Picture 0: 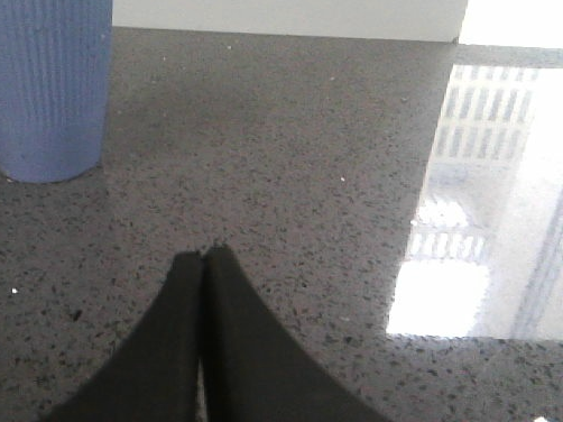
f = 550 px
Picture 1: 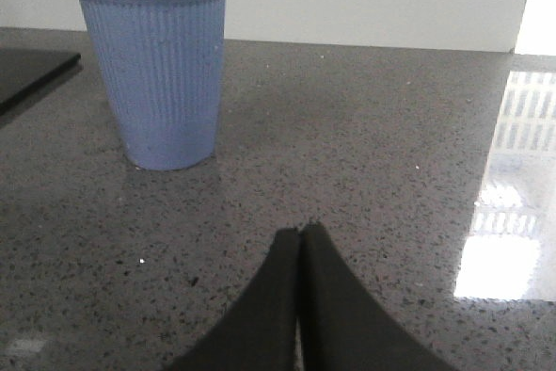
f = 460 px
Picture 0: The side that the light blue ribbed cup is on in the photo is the left.
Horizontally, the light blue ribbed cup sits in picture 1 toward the left.
